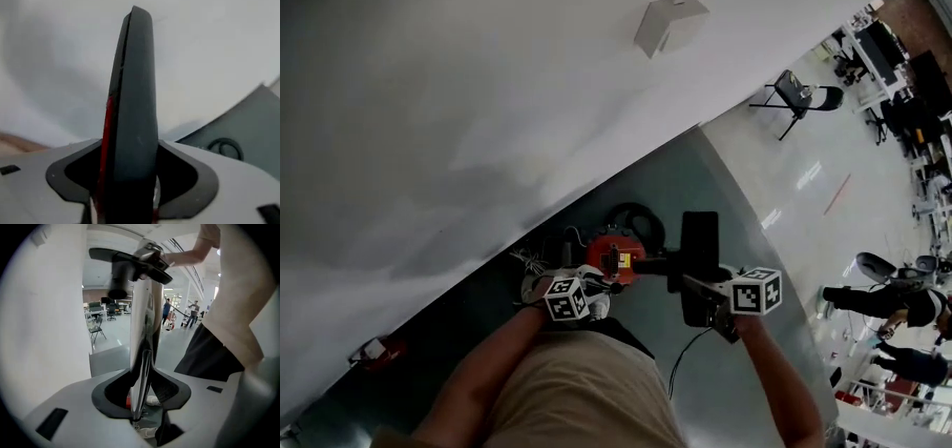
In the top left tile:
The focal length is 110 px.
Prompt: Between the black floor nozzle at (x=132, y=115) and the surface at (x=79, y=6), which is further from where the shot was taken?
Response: Farther: the surface at (x=79, y=6)

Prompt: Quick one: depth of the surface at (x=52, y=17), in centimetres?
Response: The depth is 22.0 centimetres.

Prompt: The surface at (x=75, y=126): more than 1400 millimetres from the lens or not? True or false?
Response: false

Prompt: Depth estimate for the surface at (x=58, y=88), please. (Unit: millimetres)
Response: I'd estimate 437 millimetres.

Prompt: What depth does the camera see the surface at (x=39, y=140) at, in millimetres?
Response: Estimated at 677 millimetres.

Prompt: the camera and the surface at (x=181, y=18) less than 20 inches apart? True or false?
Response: true

